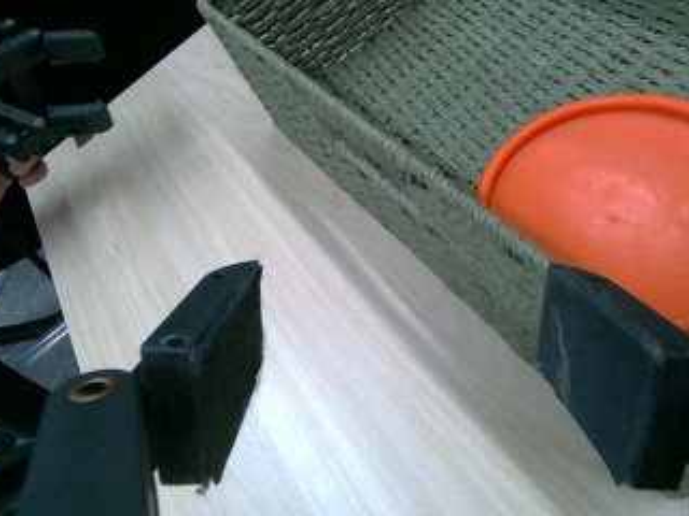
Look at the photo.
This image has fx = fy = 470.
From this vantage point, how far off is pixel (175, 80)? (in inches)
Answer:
About 20.6 inches.
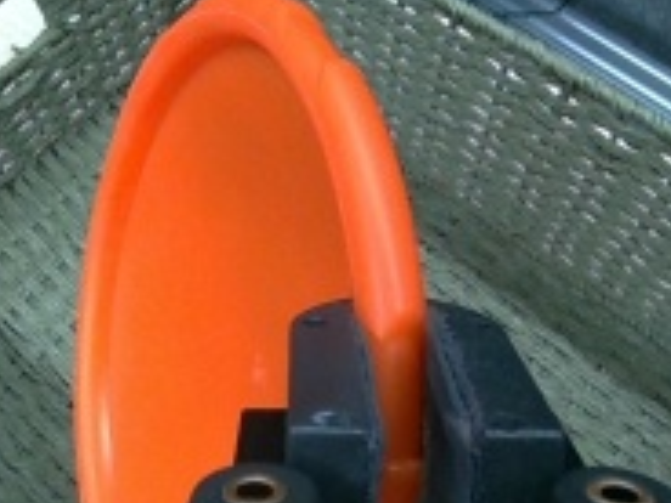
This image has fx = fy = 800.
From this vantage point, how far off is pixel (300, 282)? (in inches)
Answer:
About 7.0 inches.
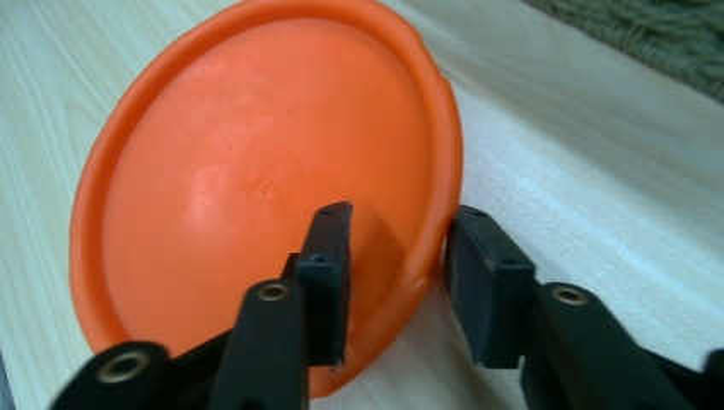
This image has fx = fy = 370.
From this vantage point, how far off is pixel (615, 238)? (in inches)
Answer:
About 4.3 inches.
